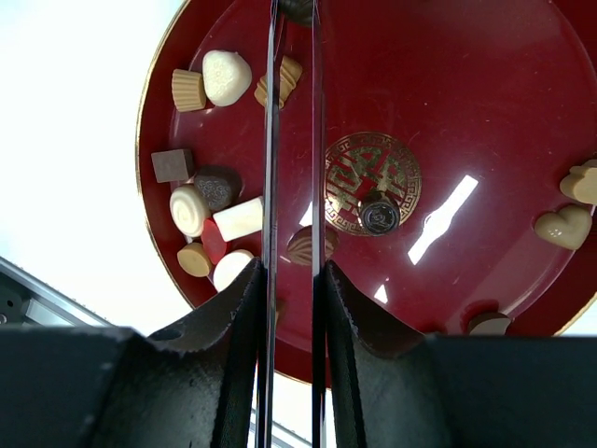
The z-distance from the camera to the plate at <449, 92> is 21.6 centimetres.
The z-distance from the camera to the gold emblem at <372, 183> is 23.9 centimetres.
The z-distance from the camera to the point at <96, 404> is 3.1 centimetres.
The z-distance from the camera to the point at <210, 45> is 22.9 centimetres.
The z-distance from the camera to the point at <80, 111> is 26.3 centimetres.
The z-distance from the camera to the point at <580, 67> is 20.0 centimetres.
